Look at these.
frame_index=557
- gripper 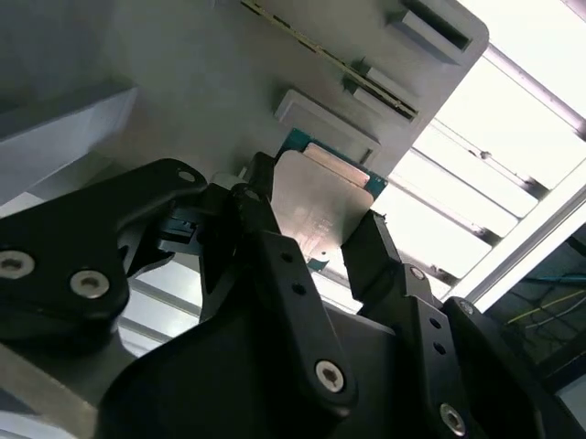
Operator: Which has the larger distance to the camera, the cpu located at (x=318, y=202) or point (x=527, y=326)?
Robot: point (x=527, y=326)
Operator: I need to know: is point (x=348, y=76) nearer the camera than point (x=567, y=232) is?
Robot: Yep.
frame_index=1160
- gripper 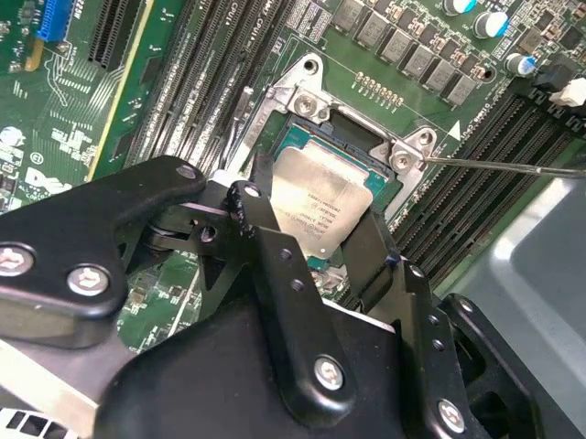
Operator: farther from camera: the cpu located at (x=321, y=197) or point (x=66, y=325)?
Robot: cpu located at (x=321, y=197)
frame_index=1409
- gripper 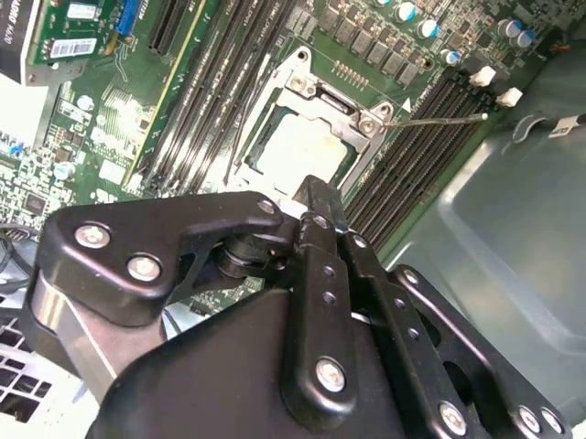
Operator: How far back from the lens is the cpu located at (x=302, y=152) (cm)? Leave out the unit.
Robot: 21.4
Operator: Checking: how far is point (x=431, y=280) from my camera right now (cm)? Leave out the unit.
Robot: 20.9
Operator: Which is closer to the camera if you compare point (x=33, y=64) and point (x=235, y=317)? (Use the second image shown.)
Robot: point (x=235, y=317)
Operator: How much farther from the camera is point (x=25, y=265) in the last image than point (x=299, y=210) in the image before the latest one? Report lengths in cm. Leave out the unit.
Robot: 10.2
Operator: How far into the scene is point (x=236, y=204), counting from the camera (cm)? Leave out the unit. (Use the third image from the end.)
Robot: 10.4
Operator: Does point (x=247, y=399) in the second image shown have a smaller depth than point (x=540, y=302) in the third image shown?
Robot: Yep.
